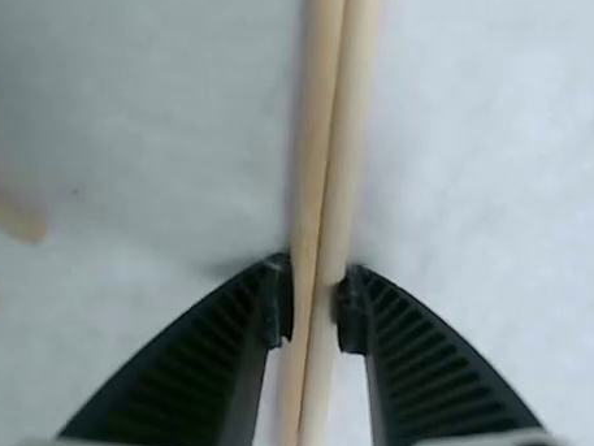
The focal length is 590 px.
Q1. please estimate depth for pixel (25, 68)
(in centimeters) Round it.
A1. Its depth is about 10 cm.

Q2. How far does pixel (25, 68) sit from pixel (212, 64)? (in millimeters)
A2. Roughly 33 mm.

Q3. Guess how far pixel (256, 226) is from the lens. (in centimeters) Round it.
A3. Around 12 cm.

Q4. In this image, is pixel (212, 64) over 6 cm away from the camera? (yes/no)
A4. Yes.

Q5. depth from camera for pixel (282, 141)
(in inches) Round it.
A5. Looks like 4 in.

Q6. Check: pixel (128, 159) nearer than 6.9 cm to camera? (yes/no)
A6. No.

